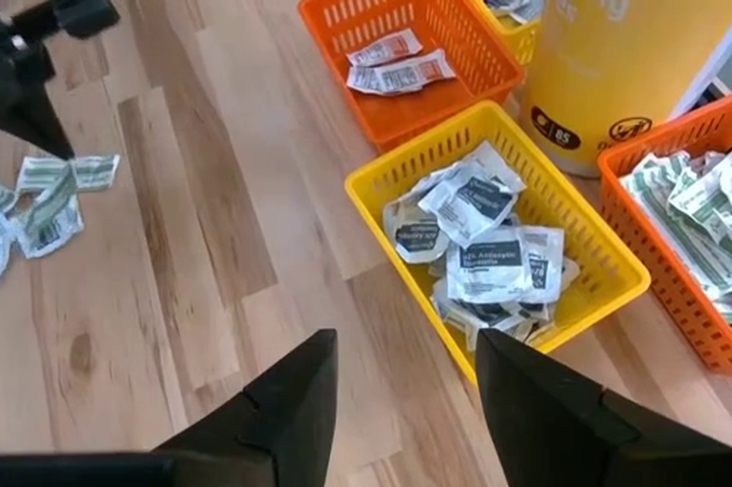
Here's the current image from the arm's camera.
- Swinging the camera right or left: which one points it more at the yellow basket at (498, 234)?
Options: right | left
- right
- Splitting the image down the middle, would the right piece hold less or more of the yellow basket at (498, 234) than the left piece?
Options: more | less
- more
- Is the orange basket at (722, 221) neither right of the centre nor in the exact middle of the photo?
Options: yes | no
- no
